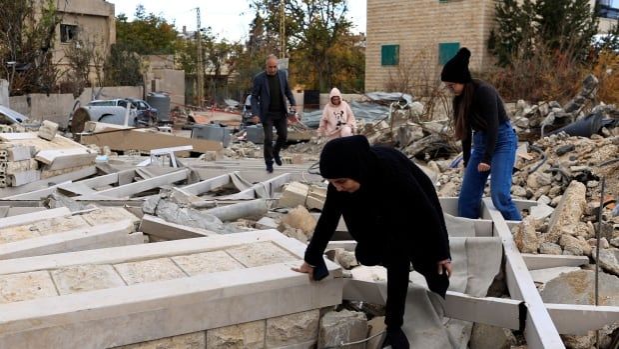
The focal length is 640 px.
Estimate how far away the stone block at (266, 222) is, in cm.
605.9
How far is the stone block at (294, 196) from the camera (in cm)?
703.9
